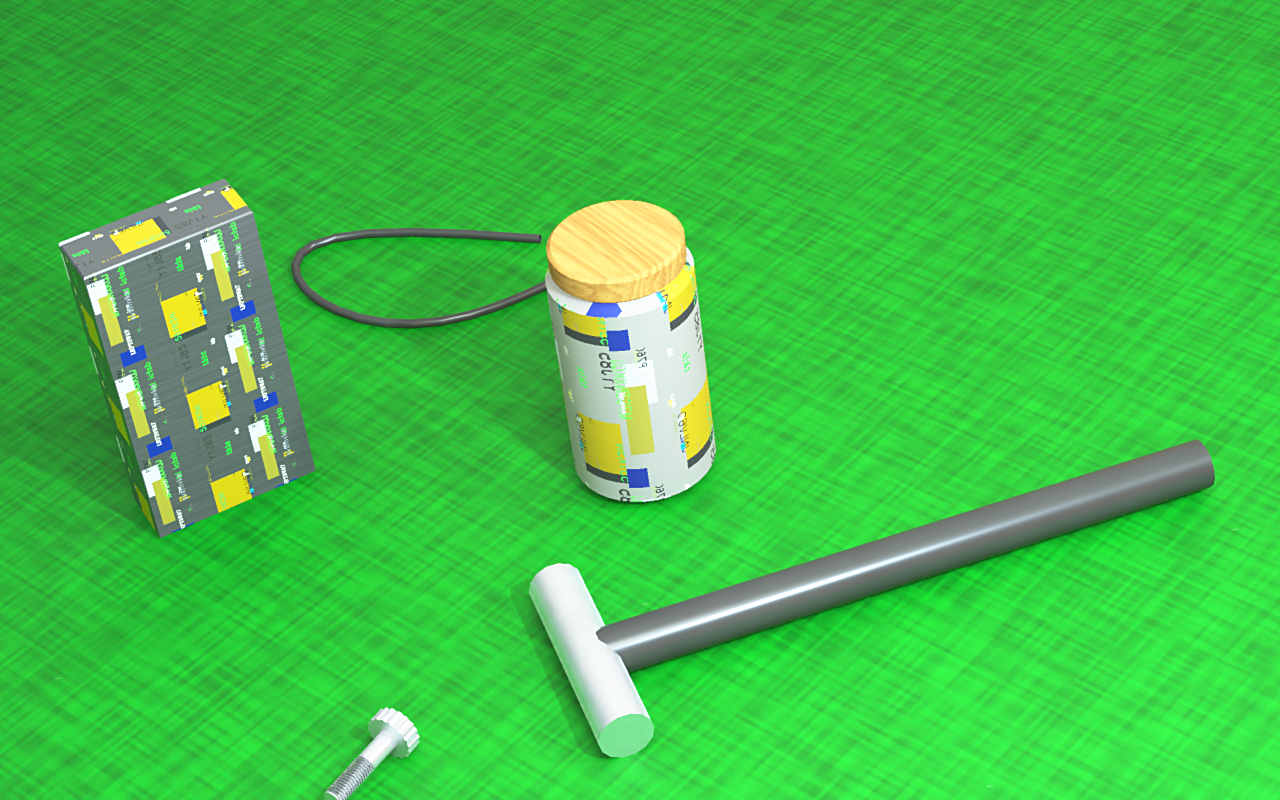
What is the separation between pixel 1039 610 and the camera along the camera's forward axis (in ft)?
4.255

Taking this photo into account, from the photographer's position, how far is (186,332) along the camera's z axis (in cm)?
134.5

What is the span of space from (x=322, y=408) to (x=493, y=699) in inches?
9.91

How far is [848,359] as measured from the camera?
1459 millimetres

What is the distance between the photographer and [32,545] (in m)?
1.413

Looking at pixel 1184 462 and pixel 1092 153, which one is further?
pixel 1092 153

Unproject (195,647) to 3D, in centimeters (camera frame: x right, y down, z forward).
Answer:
(-21.9, 12.2, 134.0)

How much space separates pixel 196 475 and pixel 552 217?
300 millimetres

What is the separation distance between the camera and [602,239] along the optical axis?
132.0cm

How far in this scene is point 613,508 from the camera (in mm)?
1386

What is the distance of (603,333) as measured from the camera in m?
1.311

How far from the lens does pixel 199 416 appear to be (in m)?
1.376

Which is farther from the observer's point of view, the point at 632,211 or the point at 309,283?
the point at 309,283

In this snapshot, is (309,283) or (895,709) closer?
(895,709)

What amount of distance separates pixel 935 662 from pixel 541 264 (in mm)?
394

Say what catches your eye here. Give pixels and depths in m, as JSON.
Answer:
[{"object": "jar", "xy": [630, 350], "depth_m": 1.317}, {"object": "bolt", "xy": [385, 742], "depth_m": 1.254}]

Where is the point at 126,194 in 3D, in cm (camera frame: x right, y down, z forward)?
(-31.3, -12.5, 165.6)

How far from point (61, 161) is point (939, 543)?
67.1cm
